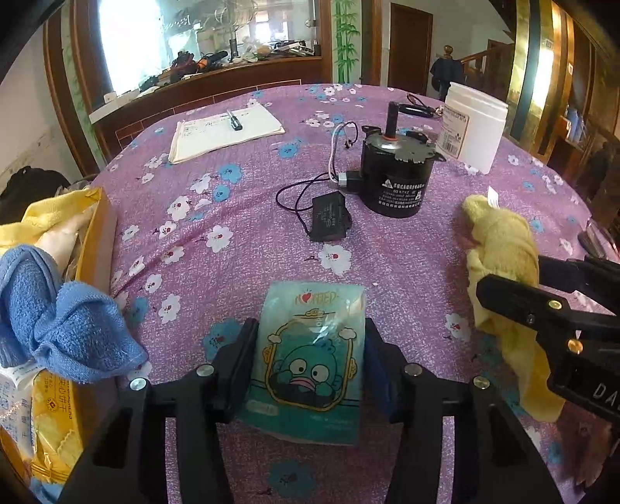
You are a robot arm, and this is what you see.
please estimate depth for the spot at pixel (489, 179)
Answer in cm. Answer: 22.3
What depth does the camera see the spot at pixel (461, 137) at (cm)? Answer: 21.6
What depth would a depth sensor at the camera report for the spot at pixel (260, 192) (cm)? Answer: 20.5
